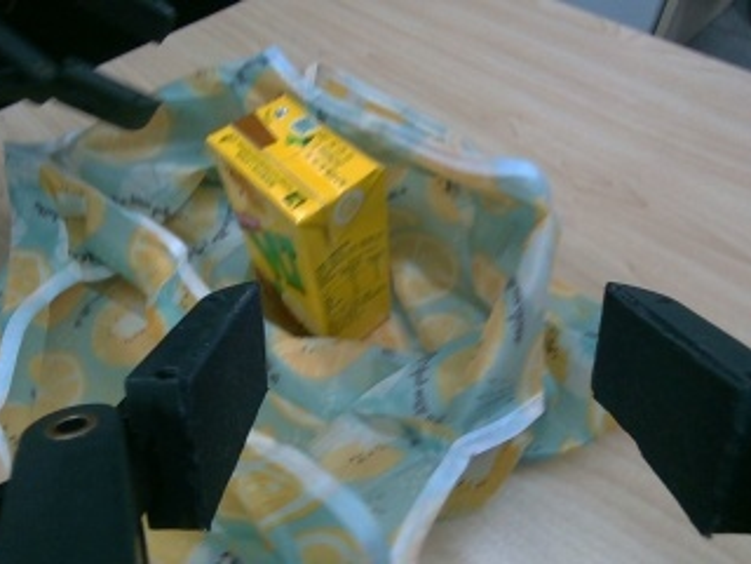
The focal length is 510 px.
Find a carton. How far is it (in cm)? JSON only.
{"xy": [313, 222], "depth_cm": 17.9}
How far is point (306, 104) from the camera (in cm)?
23.8
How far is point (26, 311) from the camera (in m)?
0.236
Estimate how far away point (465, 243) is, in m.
0.247
